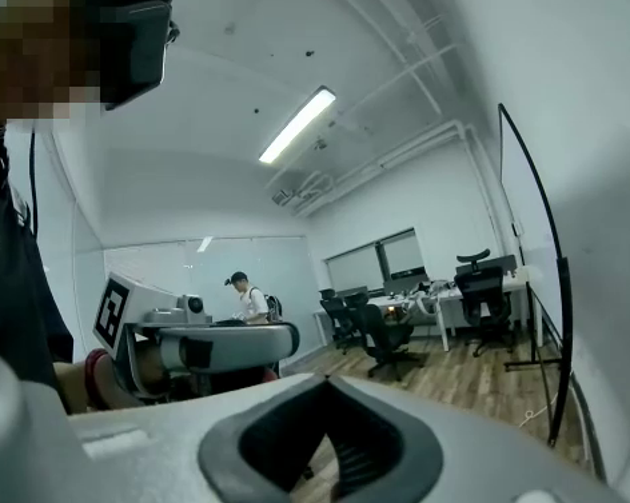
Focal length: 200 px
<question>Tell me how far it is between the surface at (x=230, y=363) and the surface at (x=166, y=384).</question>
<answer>86 millimeters</answer>
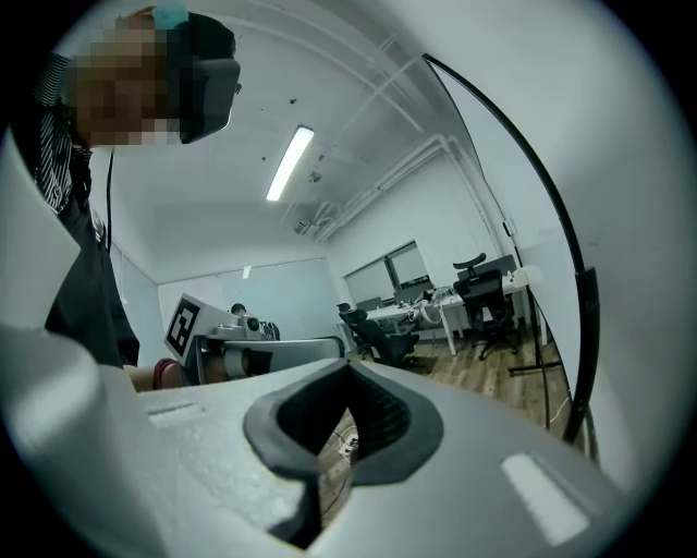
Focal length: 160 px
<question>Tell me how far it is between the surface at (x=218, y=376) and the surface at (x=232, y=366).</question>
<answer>26 millimeters</answer>
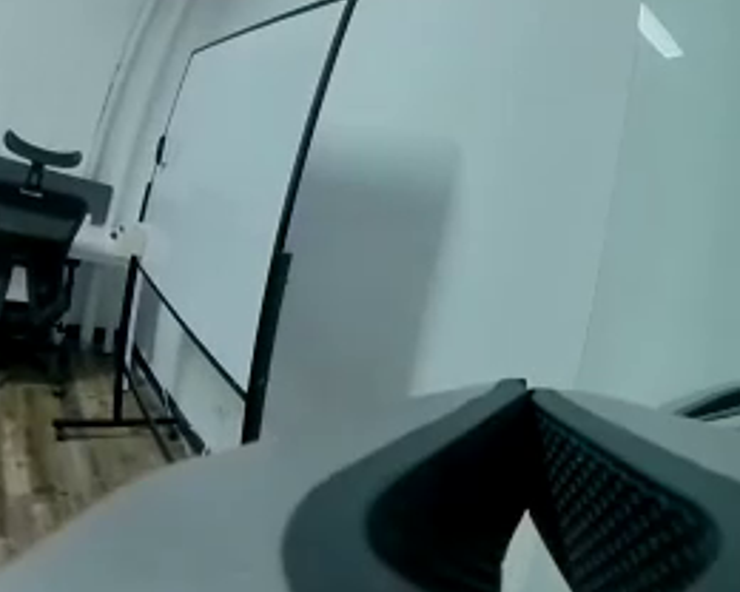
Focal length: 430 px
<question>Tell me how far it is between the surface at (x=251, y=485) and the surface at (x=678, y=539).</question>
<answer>72 millimeters</answer>
